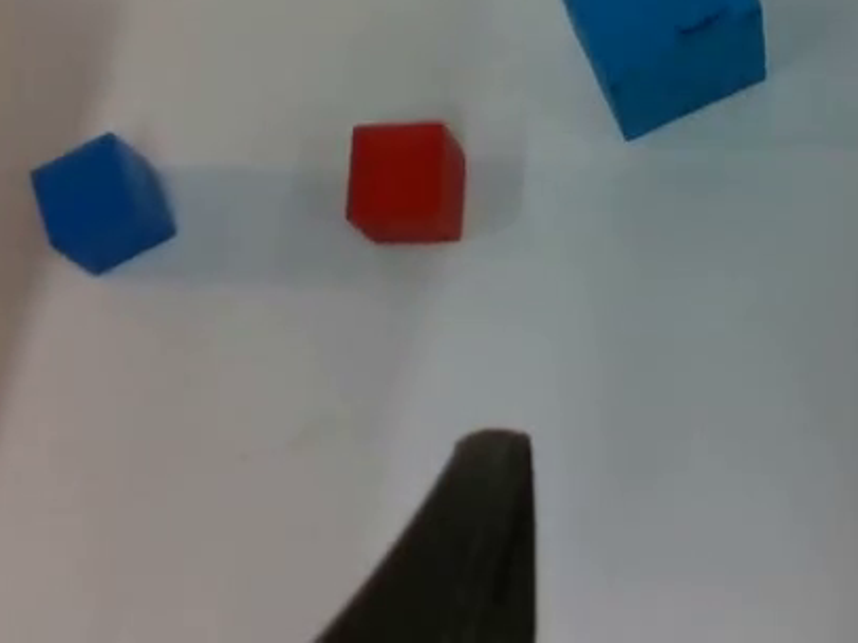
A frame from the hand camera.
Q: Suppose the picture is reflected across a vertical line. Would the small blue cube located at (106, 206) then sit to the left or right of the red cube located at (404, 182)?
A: right
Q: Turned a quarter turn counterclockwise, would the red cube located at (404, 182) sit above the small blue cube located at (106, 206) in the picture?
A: yes
